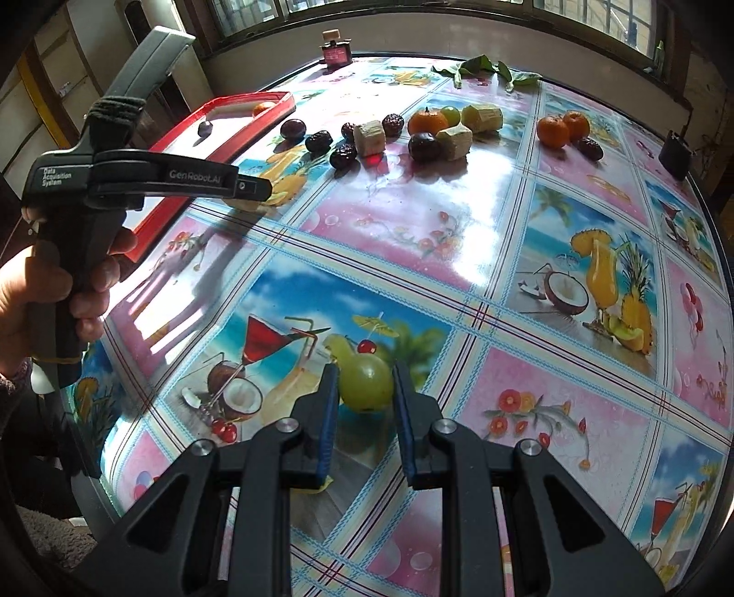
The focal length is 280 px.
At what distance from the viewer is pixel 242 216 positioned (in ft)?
0.708

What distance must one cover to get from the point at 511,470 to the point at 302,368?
0.112 meters

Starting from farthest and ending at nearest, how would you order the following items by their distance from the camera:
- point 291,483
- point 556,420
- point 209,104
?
point 209,104 > point 556,420 > point 291,483

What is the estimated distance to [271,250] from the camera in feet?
0.622

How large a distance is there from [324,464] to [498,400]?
93 mm

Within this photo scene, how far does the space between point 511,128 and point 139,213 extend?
17.92 inches

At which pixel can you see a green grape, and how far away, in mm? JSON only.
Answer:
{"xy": [366, 382], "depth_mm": 107}

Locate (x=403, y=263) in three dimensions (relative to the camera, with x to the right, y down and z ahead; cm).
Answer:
(2.3, -2.3, 16.6)

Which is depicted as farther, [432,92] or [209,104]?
[209,104]

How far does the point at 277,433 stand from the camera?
0.074m

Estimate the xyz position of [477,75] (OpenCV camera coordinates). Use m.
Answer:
(0.190, -0.380, 0.330)

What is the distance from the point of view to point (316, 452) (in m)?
0.072

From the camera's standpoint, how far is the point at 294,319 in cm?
16.0

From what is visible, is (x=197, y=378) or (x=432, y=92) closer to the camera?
(x=197, y=378)

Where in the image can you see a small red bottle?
(336, 54)

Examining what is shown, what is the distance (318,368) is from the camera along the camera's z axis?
144mm

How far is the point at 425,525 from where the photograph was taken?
9.4cm

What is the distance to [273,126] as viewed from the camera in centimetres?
30.5

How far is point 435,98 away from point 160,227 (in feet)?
1.165
